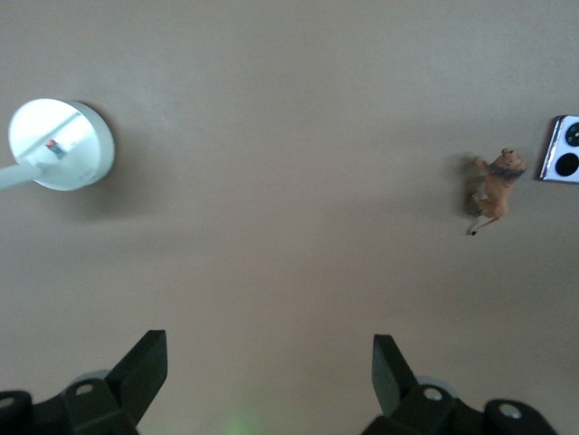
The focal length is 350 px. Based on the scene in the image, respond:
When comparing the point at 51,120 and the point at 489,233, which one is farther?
the point at 489,233

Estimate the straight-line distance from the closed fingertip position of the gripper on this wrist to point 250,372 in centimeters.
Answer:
47.3

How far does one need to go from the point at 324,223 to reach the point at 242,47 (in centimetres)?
25.7

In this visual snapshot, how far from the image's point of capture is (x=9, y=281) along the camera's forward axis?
55.0 cm

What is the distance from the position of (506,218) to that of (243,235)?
0.38 meters

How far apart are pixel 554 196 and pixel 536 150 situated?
2.89 inches

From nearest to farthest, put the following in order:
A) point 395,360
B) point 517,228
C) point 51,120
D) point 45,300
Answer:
point 395,360
point 51,120
point 517,228
point 45,300

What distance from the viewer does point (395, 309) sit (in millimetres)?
550

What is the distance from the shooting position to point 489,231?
0.51m

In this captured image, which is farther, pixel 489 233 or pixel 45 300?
pixel 45 300

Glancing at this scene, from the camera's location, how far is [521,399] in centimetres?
59.8

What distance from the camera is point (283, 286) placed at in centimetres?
54.2

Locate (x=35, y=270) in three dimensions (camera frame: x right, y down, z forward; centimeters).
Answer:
(-40.1, 7.7, 54.3)

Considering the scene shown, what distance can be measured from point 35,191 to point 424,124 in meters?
0.56

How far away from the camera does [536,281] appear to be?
0.53 metres

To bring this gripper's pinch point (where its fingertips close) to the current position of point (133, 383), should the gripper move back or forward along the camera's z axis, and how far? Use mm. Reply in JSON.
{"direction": "back", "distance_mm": 43}

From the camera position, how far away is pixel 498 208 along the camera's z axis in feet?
1.47

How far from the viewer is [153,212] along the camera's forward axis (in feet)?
1.68

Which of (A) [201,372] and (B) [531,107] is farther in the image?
(A) [201,372]

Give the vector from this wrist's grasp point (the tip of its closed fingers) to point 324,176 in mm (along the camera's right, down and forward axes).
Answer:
(55, -125, 326)

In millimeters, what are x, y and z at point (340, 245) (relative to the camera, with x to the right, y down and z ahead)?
(71, 35, 520)

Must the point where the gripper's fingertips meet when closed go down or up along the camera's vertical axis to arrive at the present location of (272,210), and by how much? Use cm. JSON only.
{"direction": "up", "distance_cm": 7.8}

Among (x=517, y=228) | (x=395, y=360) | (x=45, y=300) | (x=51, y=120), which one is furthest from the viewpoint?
(x=45, y=300)

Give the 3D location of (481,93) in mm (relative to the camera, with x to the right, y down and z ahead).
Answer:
(247, -166, 453)

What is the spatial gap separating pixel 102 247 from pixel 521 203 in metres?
0.62

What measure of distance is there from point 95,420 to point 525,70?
21.79 inches

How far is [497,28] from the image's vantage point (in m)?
0.43
